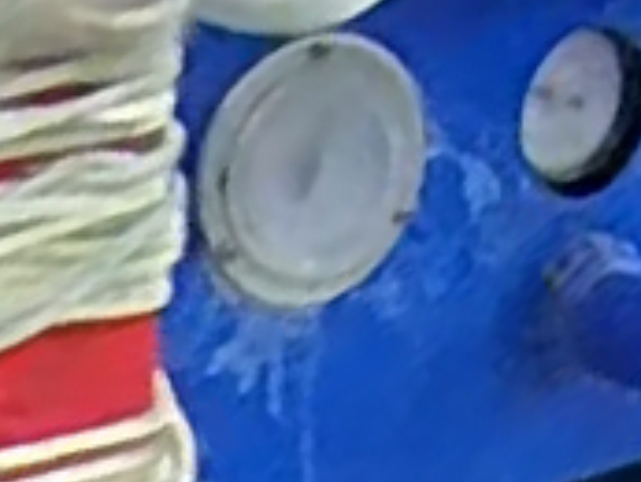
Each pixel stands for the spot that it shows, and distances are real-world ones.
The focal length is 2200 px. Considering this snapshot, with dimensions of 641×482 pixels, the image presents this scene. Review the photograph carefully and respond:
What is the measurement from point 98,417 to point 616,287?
31.5 centimetres

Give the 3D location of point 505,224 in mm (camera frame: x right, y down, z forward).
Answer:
(42, -4, 502)

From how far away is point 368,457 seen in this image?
50.0cm

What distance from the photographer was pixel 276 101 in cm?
45.6

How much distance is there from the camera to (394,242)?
485mm

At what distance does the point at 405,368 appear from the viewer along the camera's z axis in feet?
1.641

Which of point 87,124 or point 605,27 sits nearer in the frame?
point 87,124

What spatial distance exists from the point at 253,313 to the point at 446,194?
55mm

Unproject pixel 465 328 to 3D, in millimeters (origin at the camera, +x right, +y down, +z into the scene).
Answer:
(33, 20, 506)

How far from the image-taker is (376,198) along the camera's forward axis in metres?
0.478

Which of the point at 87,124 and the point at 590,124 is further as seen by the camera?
the point at 590,124

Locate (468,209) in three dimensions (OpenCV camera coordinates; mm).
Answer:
(34, -7, 496)

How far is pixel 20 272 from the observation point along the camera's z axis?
19.3 centimetres

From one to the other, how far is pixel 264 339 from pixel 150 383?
0.261m

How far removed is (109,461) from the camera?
210mm

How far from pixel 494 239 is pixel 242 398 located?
0.234ft

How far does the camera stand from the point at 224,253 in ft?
1.503

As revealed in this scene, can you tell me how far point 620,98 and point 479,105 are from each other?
0.046 meters

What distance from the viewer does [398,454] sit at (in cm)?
50.4

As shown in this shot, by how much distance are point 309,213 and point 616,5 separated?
96 mm
